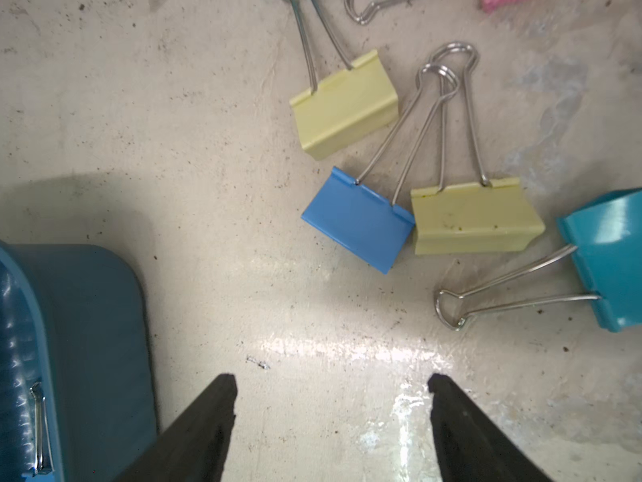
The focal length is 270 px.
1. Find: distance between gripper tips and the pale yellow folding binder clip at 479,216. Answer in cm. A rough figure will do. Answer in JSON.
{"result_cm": 9}
